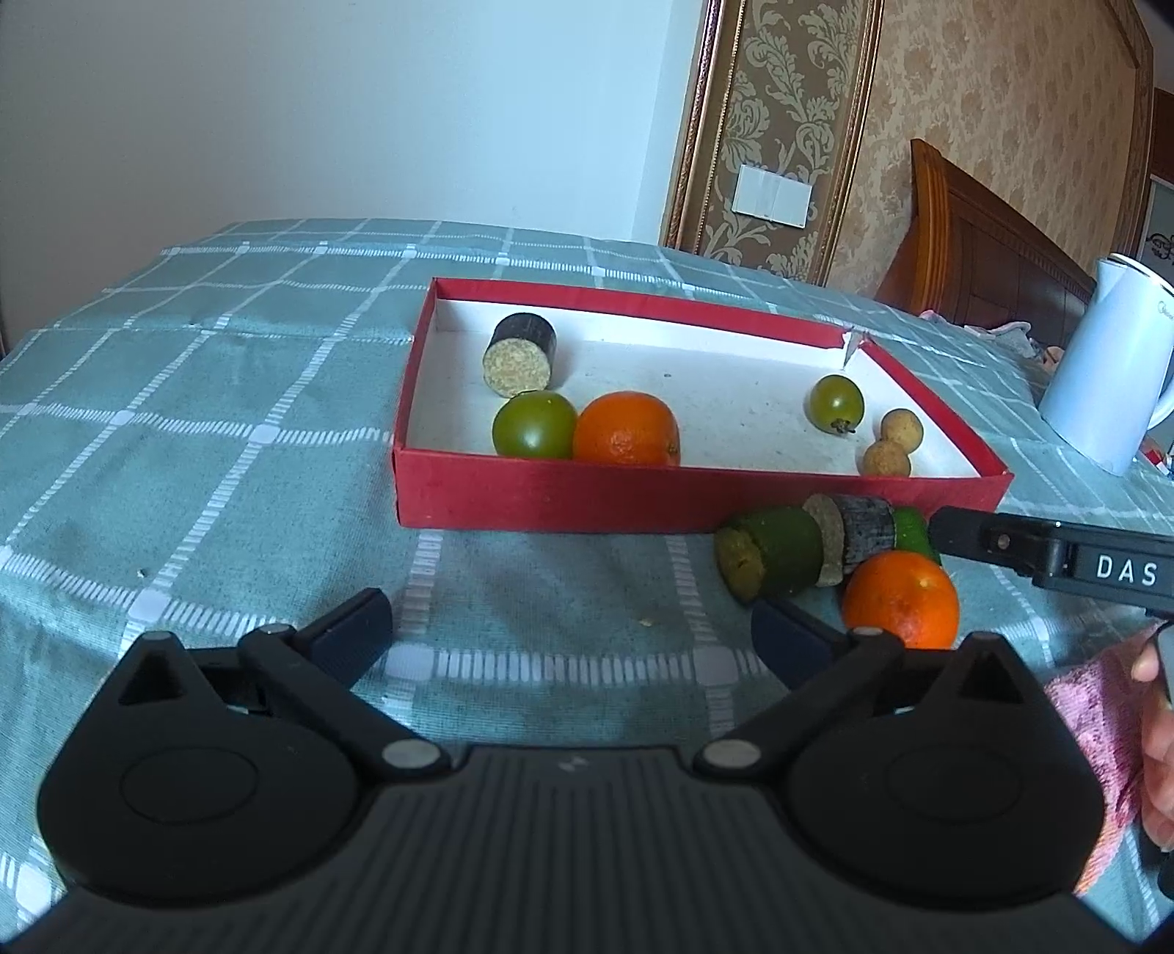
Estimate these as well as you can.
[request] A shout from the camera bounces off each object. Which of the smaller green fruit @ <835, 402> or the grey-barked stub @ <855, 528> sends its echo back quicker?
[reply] the grey-barked stub
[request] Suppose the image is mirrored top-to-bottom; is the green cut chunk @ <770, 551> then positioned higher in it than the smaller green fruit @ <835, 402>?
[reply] yes
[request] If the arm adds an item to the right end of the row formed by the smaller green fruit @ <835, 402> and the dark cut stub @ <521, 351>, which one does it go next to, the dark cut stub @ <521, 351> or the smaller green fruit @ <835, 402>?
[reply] the smaller green fruit
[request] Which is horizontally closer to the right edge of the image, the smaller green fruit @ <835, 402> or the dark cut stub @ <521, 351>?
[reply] the smaller green fruit
